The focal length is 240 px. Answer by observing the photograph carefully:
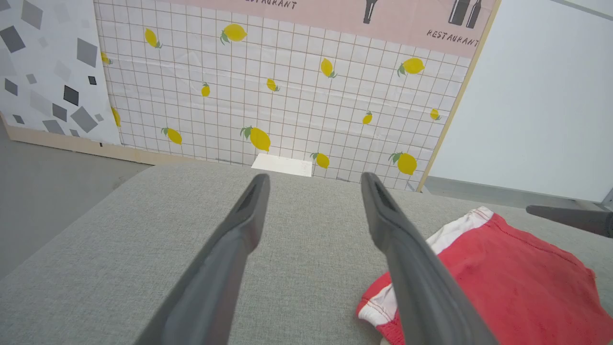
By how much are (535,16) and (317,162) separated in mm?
967

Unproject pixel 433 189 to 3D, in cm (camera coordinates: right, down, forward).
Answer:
(63.7, 12.4, 115.4)

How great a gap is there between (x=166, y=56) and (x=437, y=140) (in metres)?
1.004

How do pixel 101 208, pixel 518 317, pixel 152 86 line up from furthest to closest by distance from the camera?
pixel 152 86
pixel 101 208
pixel 518 317

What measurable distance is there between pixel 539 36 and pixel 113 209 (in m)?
1.365

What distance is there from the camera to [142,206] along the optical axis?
1.015 ft

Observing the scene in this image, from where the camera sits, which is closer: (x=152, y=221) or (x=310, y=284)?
(x=310, y=284)

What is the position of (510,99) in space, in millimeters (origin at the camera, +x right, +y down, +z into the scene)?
(845, -267, 936)

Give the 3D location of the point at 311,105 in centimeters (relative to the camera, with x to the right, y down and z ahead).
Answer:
(2.0, -21.1, 83.6)

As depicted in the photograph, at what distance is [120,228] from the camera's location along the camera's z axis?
0.891 ft

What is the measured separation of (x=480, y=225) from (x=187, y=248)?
39.6 centimetres

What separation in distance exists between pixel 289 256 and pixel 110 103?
100.5cm

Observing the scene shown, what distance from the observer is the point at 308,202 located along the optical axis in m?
0.351

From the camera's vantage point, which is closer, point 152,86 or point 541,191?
point 152,86

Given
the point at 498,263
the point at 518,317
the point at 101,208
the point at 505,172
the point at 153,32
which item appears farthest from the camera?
the point at 505,172

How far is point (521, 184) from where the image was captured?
1121 millimetres

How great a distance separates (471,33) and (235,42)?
2.446 feet

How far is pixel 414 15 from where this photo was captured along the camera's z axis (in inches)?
27.42

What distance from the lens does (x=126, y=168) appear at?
972mm

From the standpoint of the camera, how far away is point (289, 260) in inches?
9.90

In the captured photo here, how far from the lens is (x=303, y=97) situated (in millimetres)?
826

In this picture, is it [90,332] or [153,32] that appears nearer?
[90,332]

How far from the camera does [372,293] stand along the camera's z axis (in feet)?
0.708
